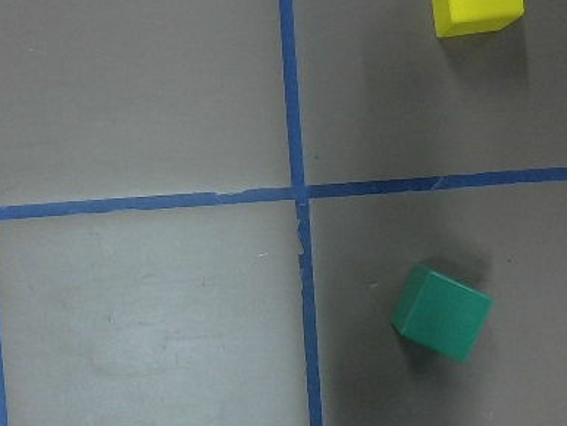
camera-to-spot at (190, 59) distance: 50.5 centimeters
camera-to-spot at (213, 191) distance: 51.0 centimeters
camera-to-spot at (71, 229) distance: 51.0 centimeters
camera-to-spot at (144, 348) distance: 51.5 centimeters
